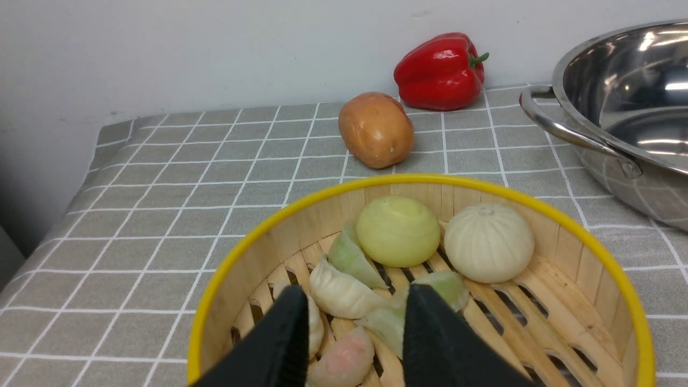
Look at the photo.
| nearer the camera, the spot at pixel (251, 87) or the spot at pixel (39, 179) | The spot at pixel (251, 87) |
| the spot at pixel (512, 72) depth estimate | 53.8 cm |
| the spot at pixel (310, 264) observed depth | 33.3 cm |
| farther one between the spot at pixel (474, 122) and the spot at pixel (342, 239) | The spot at pixel (474, 122) |
